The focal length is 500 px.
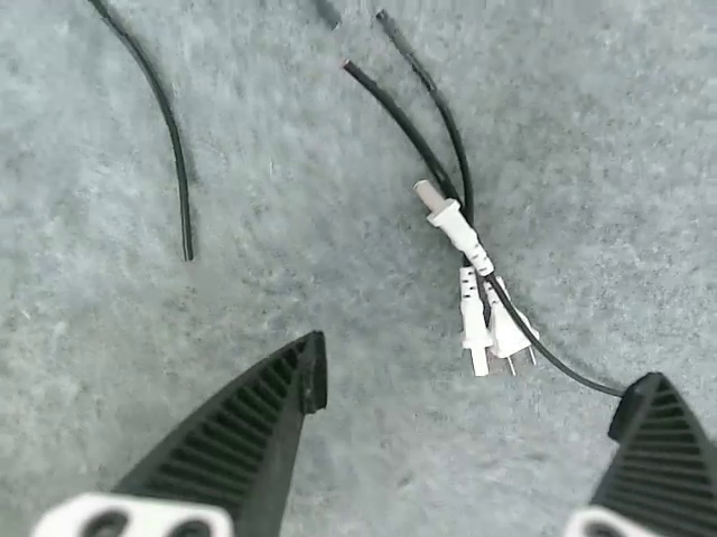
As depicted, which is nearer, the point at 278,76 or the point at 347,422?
the point at 278,76

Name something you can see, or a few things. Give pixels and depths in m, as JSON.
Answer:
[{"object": "loose plugs", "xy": [510, 333], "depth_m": 0.253}]

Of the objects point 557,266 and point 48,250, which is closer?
point 48,250

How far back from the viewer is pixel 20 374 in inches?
8.56

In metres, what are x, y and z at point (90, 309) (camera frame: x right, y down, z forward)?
(-0.121, 0.018, 0.220)

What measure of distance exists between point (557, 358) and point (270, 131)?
18.9cm

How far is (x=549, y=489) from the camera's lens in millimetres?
286

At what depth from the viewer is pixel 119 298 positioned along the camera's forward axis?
222 mm

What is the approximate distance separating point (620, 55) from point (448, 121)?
0.10 m

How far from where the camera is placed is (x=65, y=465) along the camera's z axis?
0.22 metres

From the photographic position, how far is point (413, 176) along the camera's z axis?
0.24m

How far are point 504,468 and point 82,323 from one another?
224 mm

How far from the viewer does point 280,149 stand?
228 millimetres

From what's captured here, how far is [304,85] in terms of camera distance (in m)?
0.23

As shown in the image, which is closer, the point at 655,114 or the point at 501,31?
the point at 501,31

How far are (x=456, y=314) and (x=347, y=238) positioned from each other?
69 millimetres

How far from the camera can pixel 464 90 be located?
0.24 meters

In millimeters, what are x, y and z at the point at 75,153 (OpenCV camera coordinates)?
(-122, -48, 211)
